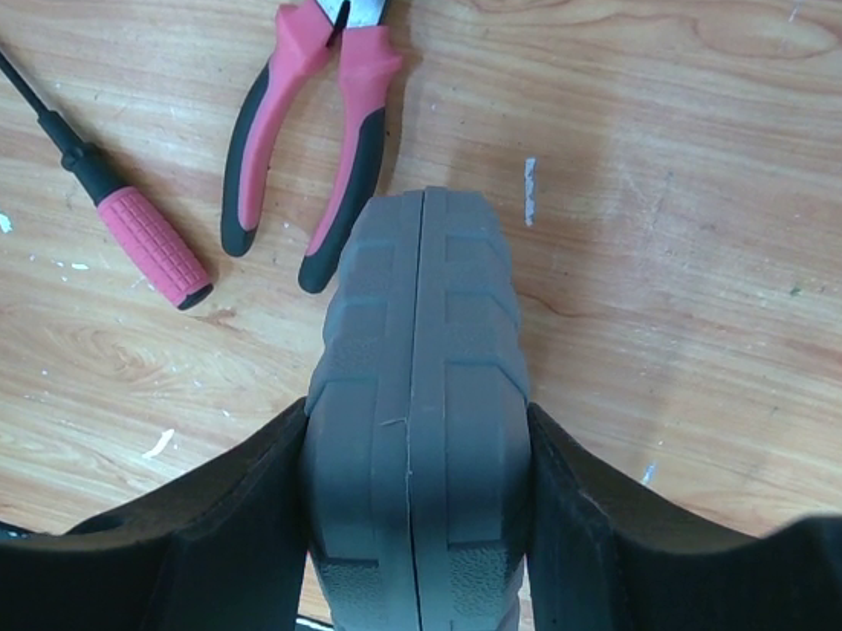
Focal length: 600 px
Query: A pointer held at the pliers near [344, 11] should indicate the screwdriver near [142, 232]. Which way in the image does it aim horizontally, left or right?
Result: left
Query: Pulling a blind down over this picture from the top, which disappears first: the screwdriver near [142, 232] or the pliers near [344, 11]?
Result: the pliers
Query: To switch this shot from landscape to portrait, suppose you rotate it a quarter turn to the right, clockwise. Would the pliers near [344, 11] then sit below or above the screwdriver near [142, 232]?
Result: below
